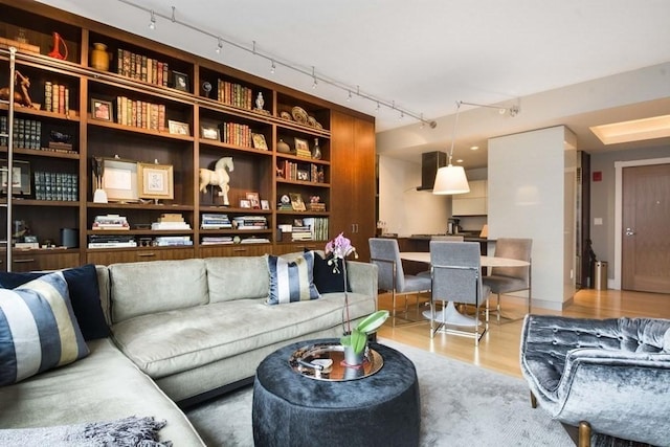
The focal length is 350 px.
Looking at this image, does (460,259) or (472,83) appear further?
(472,83)

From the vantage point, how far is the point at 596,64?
3432mm

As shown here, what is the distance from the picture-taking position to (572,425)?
4.49 feet

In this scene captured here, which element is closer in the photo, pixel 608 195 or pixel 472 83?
pixel 472 83

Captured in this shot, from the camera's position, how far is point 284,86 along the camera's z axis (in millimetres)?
4082

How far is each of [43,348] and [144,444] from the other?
88cm

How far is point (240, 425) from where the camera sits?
177 centimetres

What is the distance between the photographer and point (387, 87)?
4094mm

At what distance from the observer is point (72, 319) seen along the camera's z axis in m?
1.63

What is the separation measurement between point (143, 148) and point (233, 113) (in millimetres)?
946

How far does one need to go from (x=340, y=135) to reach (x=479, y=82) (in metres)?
1.81

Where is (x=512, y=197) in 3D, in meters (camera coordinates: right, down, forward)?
(2.46, -0.36, 4.81)

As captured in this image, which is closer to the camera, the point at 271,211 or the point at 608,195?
the point at 271,211

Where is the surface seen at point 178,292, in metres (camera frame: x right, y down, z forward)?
(-1.11, 0.49, 2.47)

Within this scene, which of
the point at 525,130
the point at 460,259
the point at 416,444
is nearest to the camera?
the point at 416,444

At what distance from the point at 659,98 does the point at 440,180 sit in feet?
7.25

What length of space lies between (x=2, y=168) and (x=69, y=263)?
808 mm

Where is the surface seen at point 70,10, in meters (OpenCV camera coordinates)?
(-2.03, -1.63, 2.67)

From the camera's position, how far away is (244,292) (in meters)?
2.81

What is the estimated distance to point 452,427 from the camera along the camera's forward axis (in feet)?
5.79

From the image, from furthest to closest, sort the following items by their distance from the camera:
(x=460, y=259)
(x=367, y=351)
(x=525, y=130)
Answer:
(x=525, y=130) > (x=460, y=259) > (x=367, y=351)

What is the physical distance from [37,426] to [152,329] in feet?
3.01

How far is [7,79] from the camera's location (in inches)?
106
